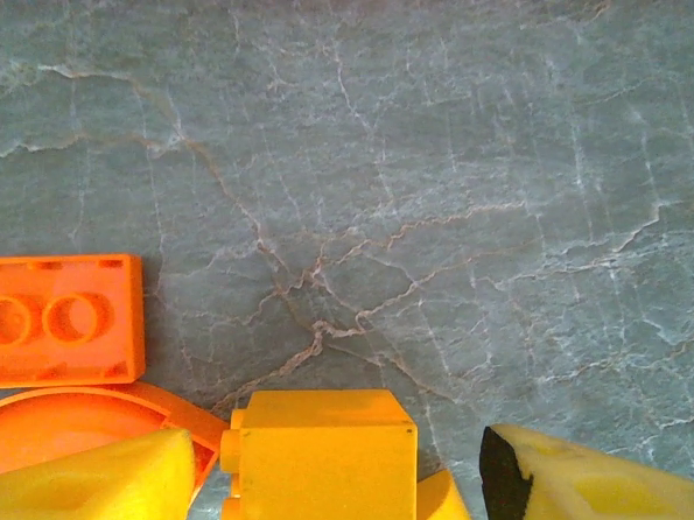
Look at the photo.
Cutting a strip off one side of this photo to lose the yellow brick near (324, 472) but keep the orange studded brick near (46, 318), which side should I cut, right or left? Right.
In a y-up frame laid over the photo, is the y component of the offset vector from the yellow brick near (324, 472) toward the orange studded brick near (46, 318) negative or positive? Positive.
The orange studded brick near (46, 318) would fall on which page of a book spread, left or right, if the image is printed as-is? Left.
